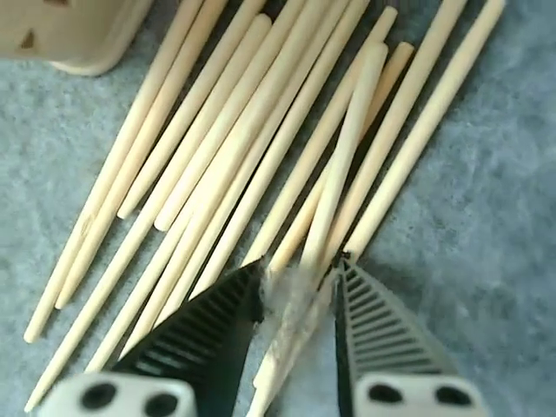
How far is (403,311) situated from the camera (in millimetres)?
99

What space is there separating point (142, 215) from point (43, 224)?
0.157 ft

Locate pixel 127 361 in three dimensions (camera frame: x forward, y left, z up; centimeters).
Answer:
(8.5, 3.2, -3.3)

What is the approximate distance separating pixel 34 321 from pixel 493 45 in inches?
7.66

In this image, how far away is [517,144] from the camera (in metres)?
0.113

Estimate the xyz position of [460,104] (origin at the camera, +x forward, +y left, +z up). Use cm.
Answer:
(11.3, -5.3, 3.0)

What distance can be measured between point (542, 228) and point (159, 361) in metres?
0.113

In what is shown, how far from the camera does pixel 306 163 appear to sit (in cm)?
12.2

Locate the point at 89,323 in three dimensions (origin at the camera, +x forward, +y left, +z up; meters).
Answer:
(0.159, 0.076, -0.047)

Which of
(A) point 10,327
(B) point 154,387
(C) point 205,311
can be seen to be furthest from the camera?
(A) point 10,327

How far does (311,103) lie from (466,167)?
0.050 m

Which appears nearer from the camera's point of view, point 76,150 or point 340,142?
point 340,142

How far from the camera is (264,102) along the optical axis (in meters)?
0.120

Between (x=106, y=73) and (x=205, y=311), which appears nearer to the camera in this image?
(x=205, y=311)

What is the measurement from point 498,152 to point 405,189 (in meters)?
0.028

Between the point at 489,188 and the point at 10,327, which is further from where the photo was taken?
the point at 10,327

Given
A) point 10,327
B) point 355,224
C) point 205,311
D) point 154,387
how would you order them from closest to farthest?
1. point 154,387
2. point 205,311
3. point 355,224
4. point 10,327

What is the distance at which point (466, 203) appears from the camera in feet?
0.393

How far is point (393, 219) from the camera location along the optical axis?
0.412 feet

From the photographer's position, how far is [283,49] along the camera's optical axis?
0.378 feet

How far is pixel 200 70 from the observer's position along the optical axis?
12.6 cm

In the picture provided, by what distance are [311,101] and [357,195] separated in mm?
32

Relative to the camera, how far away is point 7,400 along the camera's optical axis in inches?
7.43
